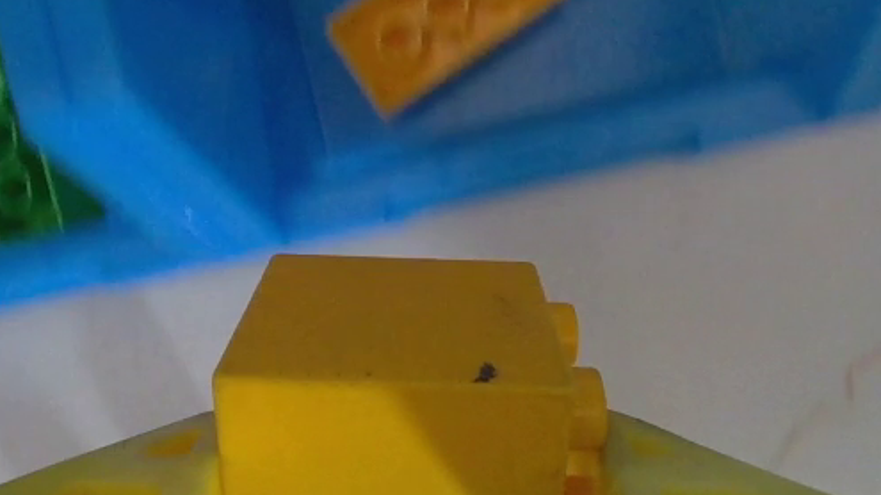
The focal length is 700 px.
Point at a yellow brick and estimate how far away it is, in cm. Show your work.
Position in the image: (396, 456)
Endpoints: (217, 424), (570, 438)
Span in pixels = √((570 − 217)² + (438 − 424)²) = 353 px
Real span ≈ 3.8 cm
Depth = focal length × real span / span in pixels = 700 × 3.8 / 353 = 7.5 cm
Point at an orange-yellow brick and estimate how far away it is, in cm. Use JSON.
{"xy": [449, 2], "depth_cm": 19.8}
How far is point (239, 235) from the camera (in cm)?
16.7
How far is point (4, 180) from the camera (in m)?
0.20
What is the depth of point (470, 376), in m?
0.07
